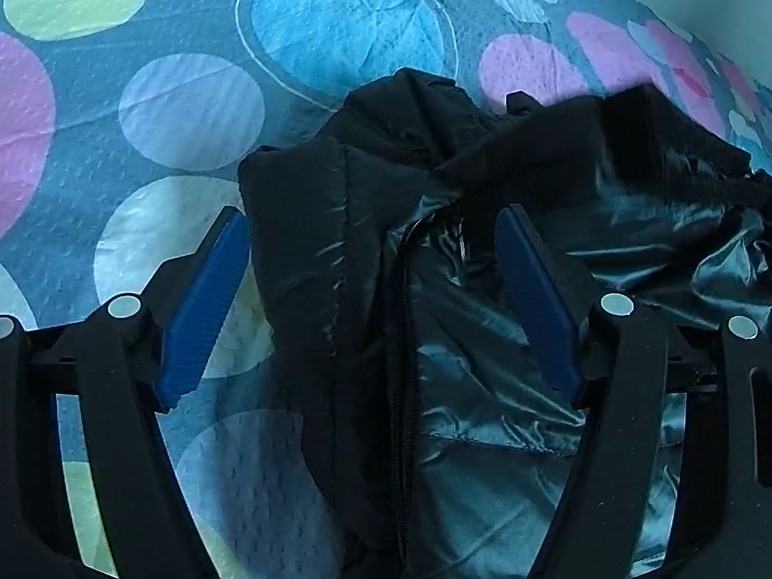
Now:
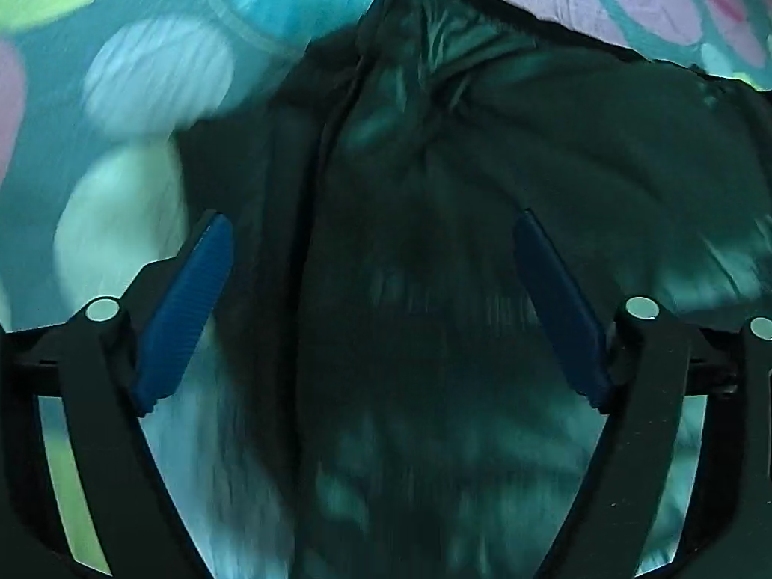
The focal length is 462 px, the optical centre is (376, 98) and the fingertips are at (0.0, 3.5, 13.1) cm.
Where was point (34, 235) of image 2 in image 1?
[68, 257]
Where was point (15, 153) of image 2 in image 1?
[46, 168]
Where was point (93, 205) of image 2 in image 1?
[132, 230]
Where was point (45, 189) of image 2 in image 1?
[80, 209]
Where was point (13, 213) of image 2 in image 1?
[45, 230]
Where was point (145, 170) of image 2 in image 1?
[184, 200]
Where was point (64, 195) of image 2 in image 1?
[101, 218]
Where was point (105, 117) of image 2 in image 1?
[140, 143]
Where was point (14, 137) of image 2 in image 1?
[45, 151]
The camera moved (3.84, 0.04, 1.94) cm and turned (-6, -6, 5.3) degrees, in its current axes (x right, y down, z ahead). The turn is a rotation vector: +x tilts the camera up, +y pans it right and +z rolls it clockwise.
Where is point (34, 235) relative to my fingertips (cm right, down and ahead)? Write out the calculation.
Same point in image 1: (68, 257)
Lens distortion: too large to triangulate
Depth by eye ≈ 14.1 cm
Right of the camera ≈ -13.7 cm
Down from the camera ≈ 5.5 cm
From the fingertips = (right, down, depth) - fingertips = (-13.7, 5.5, 14.1) - (0.0, 3.5, 13.1) = (-13.7, 2.0, 1.0) cm
If I closed now, would that point be between the fingertips? no
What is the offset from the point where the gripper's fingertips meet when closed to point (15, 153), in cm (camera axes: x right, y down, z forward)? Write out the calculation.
Same point in image 1: (46, 168)
Lens distortion: too large to triangulate
Depth by eye ≈ 15.9 cm
Right of the camera ≈ -16.2 cm
Down from the camera ≈ 2.5 cm
From the fingertips = (right, down, depth) - fingertips = (-16.2, 2.5, 15.9) - (0.0, 3.5, 13.1) = (-16.2, -1.0, 2.8) cm
If I closed now, would that point be between the fingertips? no
